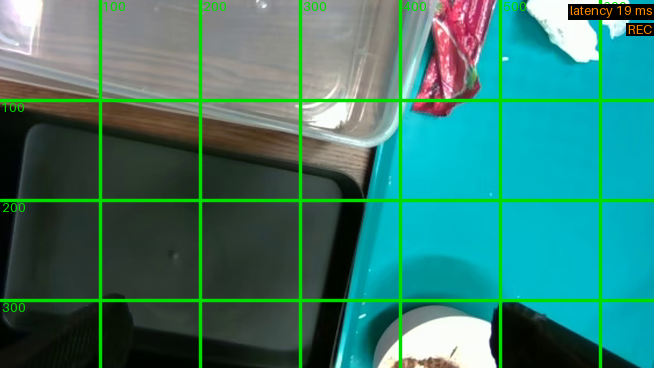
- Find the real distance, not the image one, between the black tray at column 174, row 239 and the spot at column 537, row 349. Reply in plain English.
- Straight-line distance, the black tray at column 174, row 239 to the spot at column 537, row 349: 10.9 inches.
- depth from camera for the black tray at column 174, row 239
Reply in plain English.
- The black tray at column 174, row 239 appears at a camera distance of 11.8 inches.
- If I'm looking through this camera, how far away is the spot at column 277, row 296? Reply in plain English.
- The camera's distance to the spot at column 277, row 296 comes out to 12.3 inches.
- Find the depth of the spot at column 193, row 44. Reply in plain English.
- From where the picture was taken, the spot at column 193, row 44 is about 11.1 inches away.
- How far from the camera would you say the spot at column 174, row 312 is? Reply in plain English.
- Measured from the camera, the spot at column 174, row 312 is 12.0 inches away.
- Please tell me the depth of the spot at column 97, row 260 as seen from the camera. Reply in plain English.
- Looking through the camera, the spot at column 97, row 260 is about 11.6 inches away.
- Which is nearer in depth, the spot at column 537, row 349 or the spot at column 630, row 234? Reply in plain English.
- Of the spot at column 537, row 349 and the spot at column 630, row 234, the shallower in depth is the spot at column 537, row 349.
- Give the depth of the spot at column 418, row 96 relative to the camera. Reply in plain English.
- The range from the camera to the spot at column 418, row 96 is 11.8 inches.
